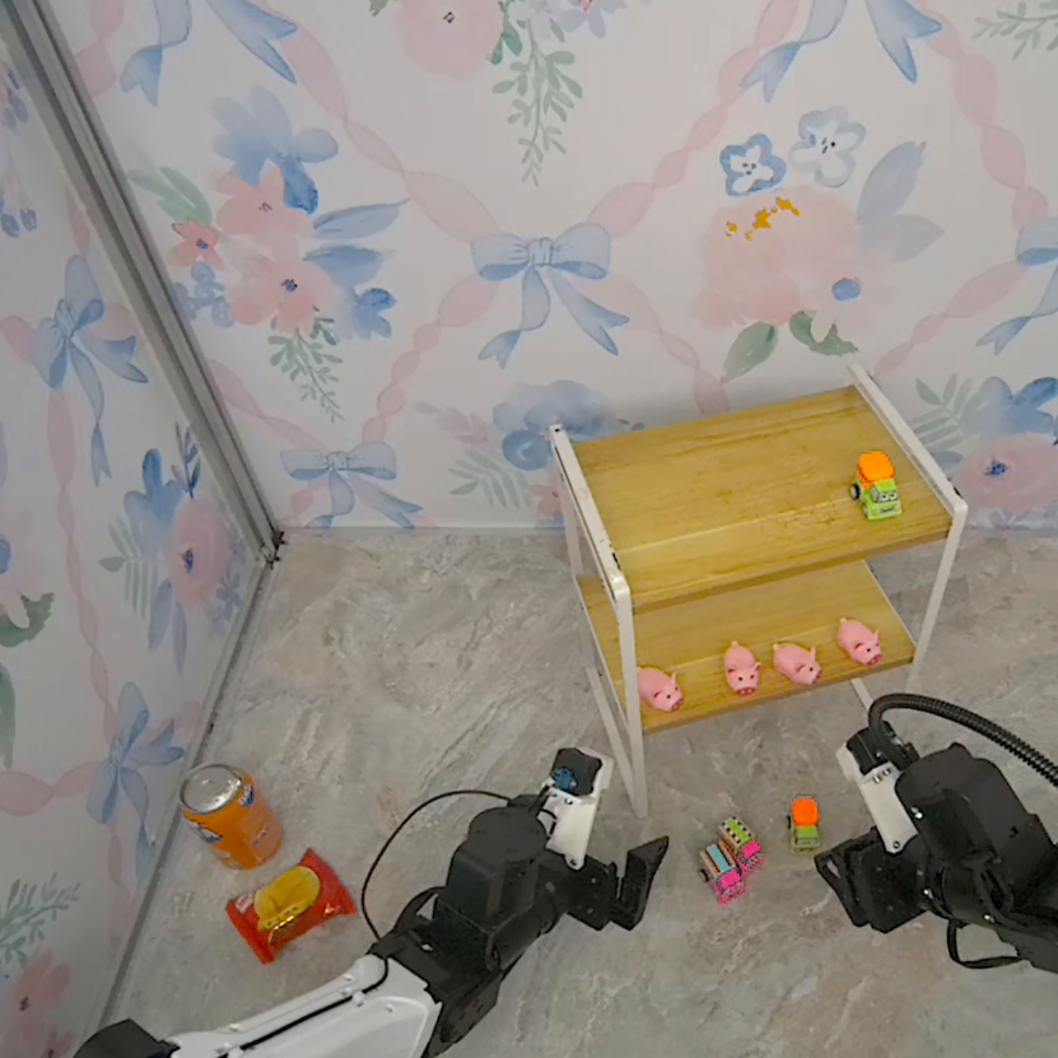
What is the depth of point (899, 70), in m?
0.84
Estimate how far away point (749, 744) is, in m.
1.03
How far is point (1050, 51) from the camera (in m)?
0.83
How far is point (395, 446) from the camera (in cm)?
116.3
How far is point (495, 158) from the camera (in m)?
0.90
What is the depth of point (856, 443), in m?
0.84
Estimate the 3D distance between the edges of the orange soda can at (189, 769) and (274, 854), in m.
0.12
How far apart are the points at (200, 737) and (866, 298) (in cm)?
89.2
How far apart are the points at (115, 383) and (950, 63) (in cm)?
84.3
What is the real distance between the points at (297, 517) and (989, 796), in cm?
97.3
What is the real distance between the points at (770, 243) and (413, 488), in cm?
53.7
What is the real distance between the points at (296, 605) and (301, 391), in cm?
25.4
